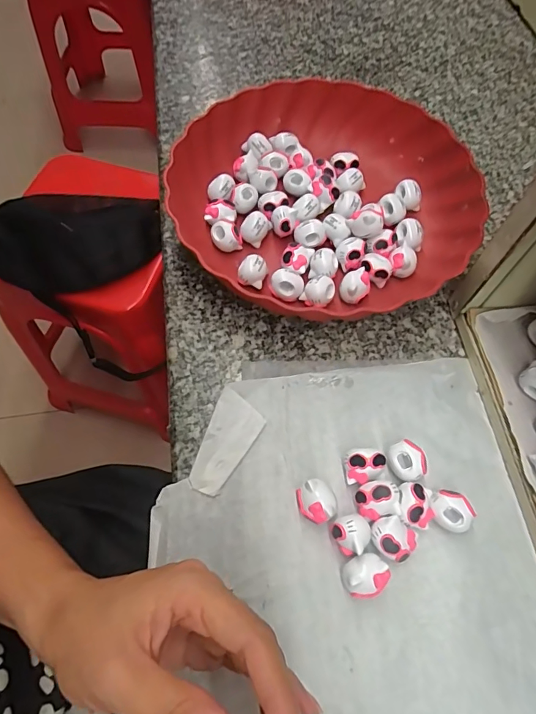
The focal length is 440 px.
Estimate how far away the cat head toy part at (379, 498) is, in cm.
26.5
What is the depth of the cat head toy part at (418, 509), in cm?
26.5
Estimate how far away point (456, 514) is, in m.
0.256
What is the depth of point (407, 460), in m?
0.270
